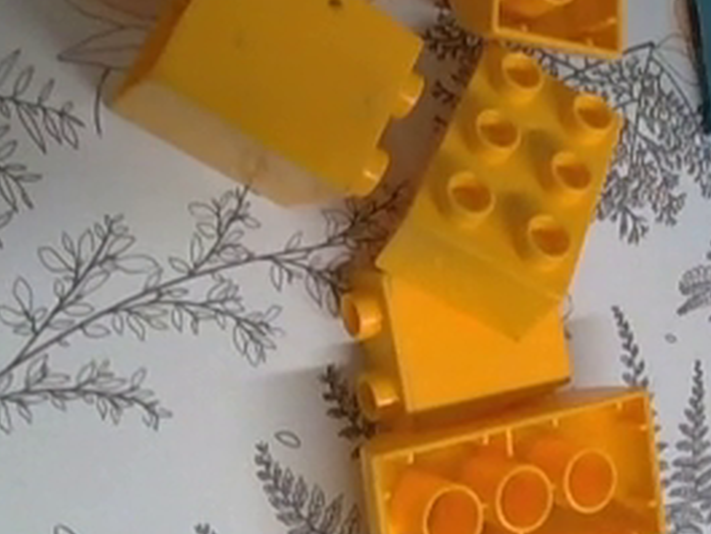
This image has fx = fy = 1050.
Tell me the distance from the viewpoint to the surface at (567, 97). (in millimetres) Number only.

204

How far off is the surface at (97, 38) from whoever took this picture? (in millimetres) Number only.

191

please estimate depth for the surface at (309, 36)
(in millimetres) Number only.

173

I'd like the distance from the camera to the surface at (387, 336). (in millimetres) Number only.

198

Is the surface at (232, 12) or the surface at (529, 460) the nearer one?

surface at (232, 12)

